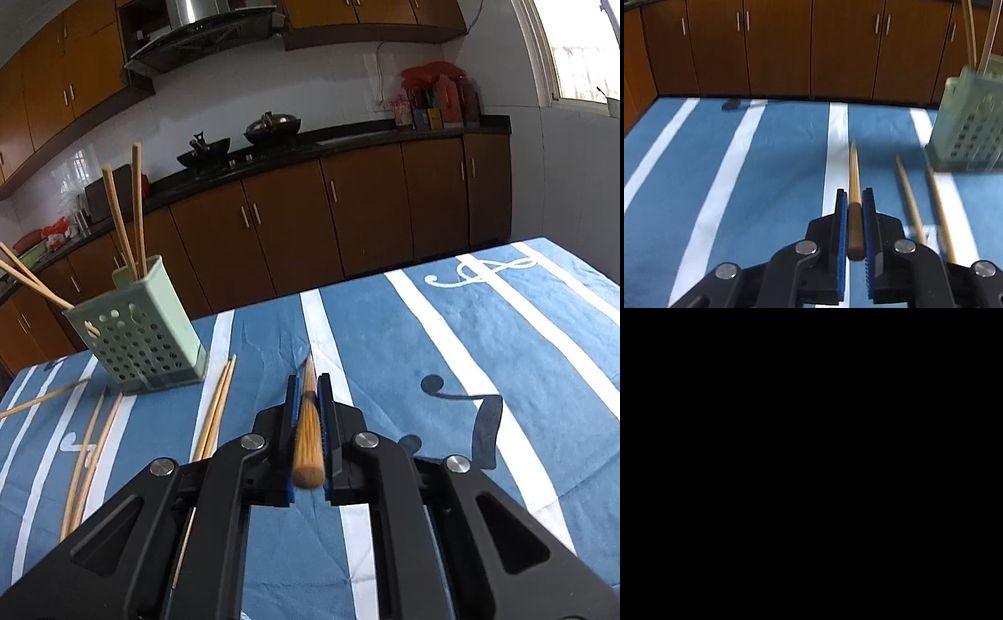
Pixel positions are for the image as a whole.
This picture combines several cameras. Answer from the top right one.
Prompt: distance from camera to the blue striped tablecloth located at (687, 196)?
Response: 27.4 centimeters

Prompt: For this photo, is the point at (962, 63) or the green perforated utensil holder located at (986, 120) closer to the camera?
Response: The green perforated utensil holder located at (986, 120)

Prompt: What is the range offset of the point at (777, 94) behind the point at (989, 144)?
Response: 129.1 centimeters

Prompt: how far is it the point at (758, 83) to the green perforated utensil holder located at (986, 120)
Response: 143.3 centimeters

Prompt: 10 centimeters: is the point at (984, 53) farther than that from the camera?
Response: Yes

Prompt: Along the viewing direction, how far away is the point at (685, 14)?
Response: 122.5 centimeters

